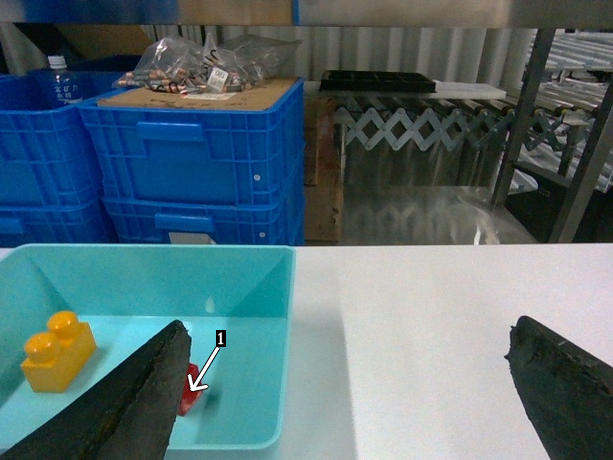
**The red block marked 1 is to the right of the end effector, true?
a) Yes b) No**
b) No

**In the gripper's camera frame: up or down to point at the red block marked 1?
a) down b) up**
a) down

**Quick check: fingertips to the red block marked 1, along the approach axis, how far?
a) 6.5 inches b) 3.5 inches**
a) 6.5 inches

